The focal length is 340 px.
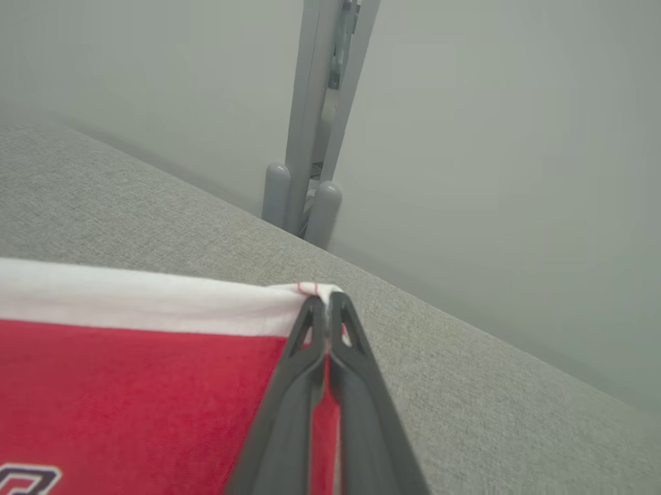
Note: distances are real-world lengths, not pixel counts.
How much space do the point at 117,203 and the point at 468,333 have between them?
8.60 inches

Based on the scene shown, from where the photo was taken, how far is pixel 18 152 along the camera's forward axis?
0.723 ft

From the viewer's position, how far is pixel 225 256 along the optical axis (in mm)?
188

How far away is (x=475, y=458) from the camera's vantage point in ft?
0.43

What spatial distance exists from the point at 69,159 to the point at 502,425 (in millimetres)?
300

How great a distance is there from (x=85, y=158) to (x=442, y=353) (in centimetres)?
26.0

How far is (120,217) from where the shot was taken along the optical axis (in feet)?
0.63

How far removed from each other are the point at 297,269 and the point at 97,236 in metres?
0.11

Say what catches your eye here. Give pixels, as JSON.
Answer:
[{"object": "grey post", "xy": [308, 138]}]

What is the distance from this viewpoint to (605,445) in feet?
0.49

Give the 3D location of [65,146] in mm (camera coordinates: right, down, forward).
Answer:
(-187, -71, 237)

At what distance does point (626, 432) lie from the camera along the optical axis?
159 millimetres

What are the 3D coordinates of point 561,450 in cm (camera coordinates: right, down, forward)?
(10.3, 9.0, 14.3)

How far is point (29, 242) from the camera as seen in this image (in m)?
0.17

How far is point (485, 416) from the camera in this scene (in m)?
0.15

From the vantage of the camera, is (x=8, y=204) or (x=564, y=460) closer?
(x=564, y=460)

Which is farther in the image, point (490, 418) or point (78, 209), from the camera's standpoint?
point (78, 209)
